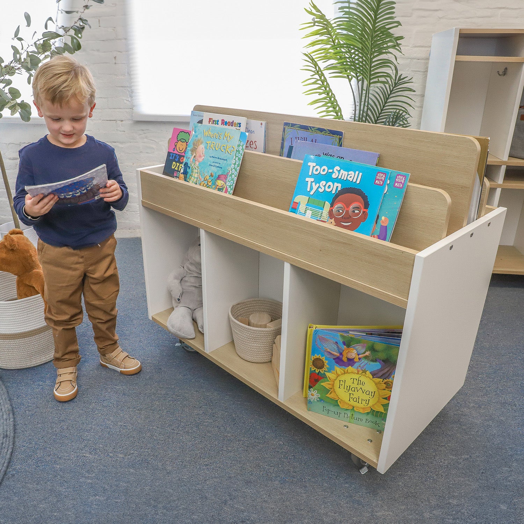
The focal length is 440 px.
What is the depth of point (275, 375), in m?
1.402
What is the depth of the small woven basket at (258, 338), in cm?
148.0
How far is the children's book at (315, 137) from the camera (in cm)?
129.7
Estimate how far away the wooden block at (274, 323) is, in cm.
147.9
